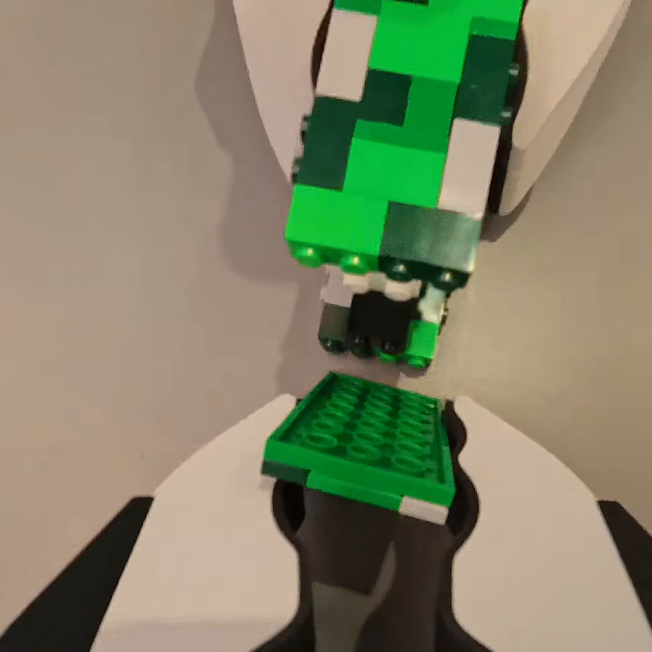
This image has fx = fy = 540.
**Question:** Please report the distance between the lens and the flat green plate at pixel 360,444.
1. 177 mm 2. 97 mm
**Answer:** 2. 97 mm

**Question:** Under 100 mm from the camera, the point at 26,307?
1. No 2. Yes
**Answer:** 1. No

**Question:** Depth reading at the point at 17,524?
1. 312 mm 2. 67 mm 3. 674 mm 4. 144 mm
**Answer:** 4. 144 mm

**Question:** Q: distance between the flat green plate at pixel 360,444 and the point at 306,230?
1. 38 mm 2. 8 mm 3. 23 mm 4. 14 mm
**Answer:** 1. 38 mm

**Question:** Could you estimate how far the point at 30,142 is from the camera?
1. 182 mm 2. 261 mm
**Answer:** 1. 182 mm

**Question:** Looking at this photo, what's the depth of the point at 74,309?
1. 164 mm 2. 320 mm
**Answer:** 1. 164 mm

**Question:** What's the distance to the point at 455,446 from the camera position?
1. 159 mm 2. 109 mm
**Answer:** 2. 109 mm

